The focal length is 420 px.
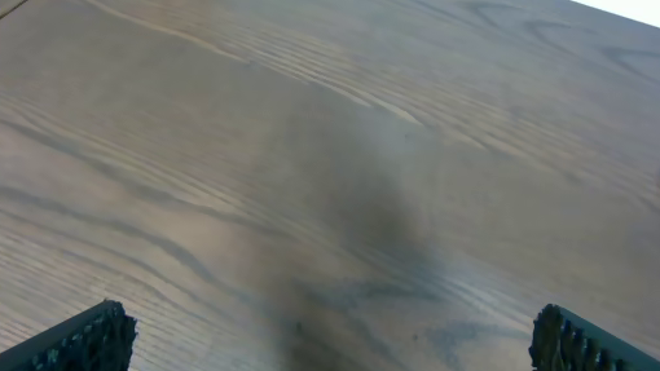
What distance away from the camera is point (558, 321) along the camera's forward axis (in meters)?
0.086

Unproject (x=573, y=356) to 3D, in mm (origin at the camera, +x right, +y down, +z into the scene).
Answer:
(47, 33, 80)

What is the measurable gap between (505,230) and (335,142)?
188 millimetres

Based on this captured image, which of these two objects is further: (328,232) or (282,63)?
(282,63)

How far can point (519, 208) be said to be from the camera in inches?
16.33

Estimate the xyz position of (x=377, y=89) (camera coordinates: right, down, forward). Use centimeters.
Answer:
(5.5, -11.1, 48.5)

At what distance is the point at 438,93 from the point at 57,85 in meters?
0.420

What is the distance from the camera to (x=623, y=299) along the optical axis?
37.4cm

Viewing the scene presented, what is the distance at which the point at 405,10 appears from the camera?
0.569 meters

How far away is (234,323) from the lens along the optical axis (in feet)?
1.105

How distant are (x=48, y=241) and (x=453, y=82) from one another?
0.449 meters

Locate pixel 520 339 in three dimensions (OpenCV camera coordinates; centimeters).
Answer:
(15.9, 12.8, 34.8)

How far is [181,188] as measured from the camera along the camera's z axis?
39.6 cm

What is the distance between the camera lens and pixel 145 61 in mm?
477

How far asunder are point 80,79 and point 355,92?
0.300m

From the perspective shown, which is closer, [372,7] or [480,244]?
[480,244]

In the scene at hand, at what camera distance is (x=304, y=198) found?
1.316 feet

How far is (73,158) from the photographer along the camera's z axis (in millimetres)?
403

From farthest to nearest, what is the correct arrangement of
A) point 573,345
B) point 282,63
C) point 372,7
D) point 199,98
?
point 372,7 → point 282,63 → point 199,98 → point 573,345

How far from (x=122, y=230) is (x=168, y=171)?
0.069 m

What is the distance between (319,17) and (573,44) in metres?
0.350

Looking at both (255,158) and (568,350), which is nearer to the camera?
(568,350)

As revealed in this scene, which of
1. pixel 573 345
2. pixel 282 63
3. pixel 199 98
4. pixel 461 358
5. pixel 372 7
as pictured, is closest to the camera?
pixel 573 345
